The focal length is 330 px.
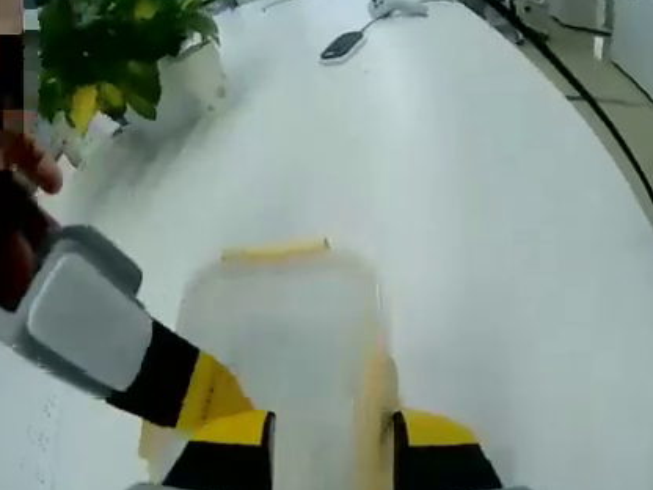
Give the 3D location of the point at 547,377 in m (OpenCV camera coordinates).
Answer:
(0.129, 0.077, 0.151)

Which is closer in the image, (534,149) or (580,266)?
(580,266)

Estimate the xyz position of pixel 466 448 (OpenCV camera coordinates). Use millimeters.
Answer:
(40, 58, 76)

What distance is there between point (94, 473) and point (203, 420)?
241 mm

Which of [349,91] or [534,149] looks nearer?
[534,149]

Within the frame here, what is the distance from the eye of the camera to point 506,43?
390 mm

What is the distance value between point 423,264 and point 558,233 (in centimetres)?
10.8

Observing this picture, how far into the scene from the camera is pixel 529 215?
0.217 m

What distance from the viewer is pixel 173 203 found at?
356 millimetres

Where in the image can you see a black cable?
[590, 106]

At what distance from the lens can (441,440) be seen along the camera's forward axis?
0.082 m

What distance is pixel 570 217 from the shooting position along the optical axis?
0.204 m

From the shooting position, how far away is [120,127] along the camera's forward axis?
0.639 metres

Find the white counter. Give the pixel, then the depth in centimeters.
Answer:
[496,233], 21.8 centimeters

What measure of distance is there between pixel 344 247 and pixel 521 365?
0.151 metres

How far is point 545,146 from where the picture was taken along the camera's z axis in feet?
0.822

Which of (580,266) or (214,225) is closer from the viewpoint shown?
(580,266)

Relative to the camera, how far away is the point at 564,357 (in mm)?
154

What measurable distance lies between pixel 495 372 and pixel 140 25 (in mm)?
512
